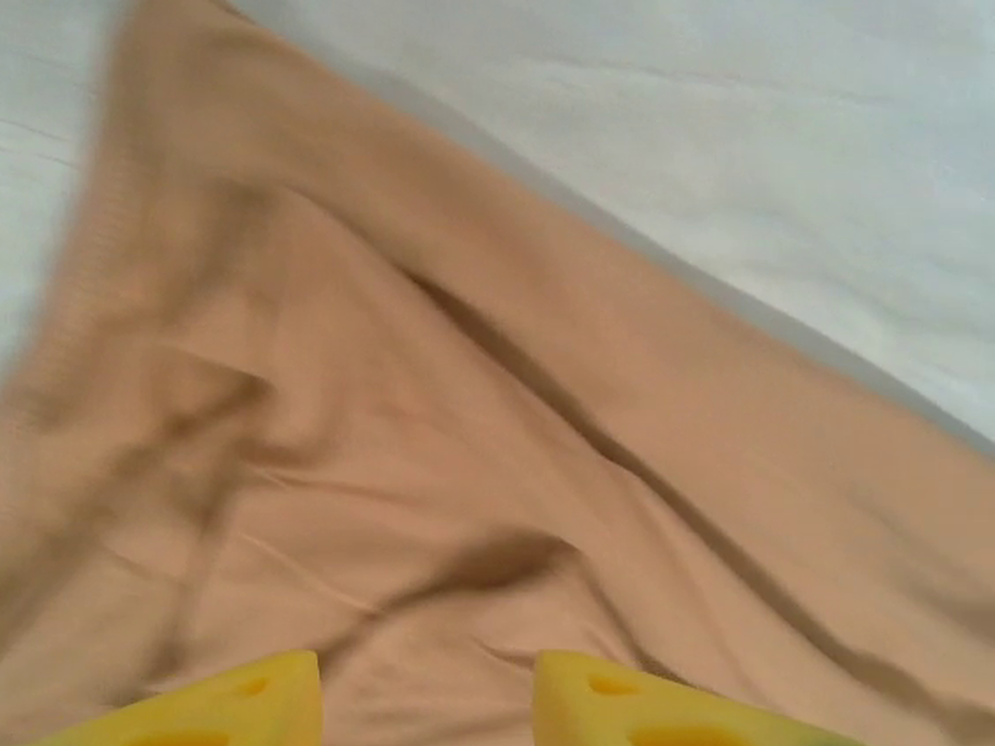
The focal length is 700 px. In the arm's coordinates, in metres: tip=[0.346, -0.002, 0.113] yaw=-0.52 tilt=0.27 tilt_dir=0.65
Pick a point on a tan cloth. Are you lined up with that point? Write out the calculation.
Tan cloth: pixel (350, 404)
Where the gripper would land: (384, 480)
Gap right in the image ≈ -0.009 m
Gap up in the image ≈ 0.021 m
Image right, in the arm's axes = (cos(yaw), sin(yaw)) = (cos(-0.52), sin(-0.52)) = (0.868, -0.497)
Image up, in the arm's axes = (-sin(yaw), cos(yaw)) = (0.497, 0.868)
Move = gap right * image right + gap up * image up = -0.009 * (0.868, -0.497) + 0.021 * (0.497, 0.868) = (0.003, 0.023) m
Goal = tip + move = (0.346, -0.002) + (0.003, 0.023) = (0.349, 0.021) m
Distance to move = sqrt(0.003^2 + 0.023^2) = 0.023 m
Lined up (within 0.02 m)? 0.023 >= 0.02, so no
